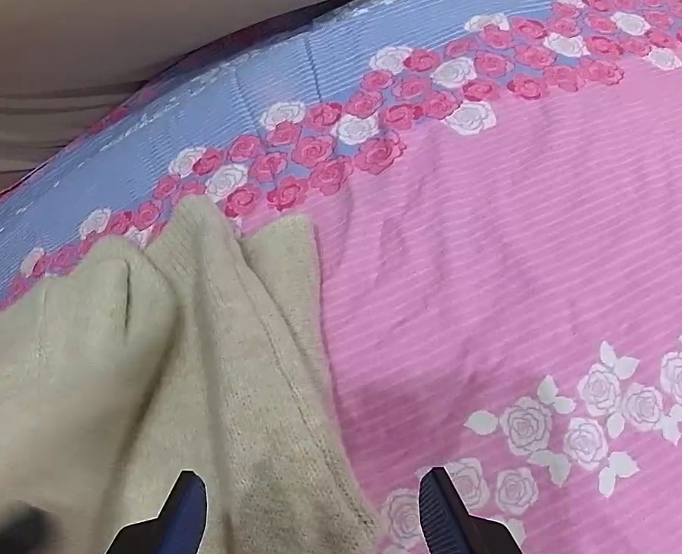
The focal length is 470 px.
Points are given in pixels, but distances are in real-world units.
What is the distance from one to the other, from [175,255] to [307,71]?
210mm

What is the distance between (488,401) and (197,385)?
0.461 ft

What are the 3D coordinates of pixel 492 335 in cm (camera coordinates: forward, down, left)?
(21.1, 2.6, -7.1)

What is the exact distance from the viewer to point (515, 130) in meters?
0.275

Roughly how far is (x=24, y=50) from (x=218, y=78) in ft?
0.742

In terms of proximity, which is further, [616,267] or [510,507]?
[616,267]

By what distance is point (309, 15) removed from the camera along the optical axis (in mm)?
472

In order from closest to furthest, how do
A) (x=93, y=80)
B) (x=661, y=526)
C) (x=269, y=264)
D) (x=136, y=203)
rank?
(x=661, y=526) < (x=269, y=264) < (x=136, y=203) < (x=93, y=80)

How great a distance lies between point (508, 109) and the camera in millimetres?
286

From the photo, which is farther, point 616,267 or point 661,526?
point 616,267

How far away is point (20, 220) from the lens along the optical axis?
0.455 m

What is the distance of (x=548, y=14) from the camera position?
331mm

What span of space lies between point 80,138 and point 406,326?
0.510 meters

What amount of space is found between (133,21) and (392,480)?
48.4cm

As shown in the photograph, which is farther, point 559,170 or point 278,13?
point 278,13

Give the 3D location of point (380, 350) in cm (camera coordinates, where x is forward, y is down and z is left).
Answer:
(22.6, 3.5, -1.9)

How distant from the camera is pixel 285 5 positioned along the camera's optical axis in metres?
0.434

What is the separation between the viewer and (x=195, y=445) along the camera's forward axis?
209 millimetres

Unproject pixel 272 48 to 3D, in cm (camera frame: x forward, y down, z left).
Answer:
(44.1, -23.9, 6.5)

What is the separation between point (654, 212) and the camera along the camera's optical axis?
8.44 inches

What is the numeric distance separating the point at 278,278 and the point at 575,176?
18.1 cm

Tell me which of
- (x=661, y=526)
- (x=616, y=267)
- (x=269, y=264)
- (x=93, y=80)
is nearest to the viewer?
(x=661, y=526)

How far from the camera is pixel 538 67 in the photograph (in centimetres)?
29.9
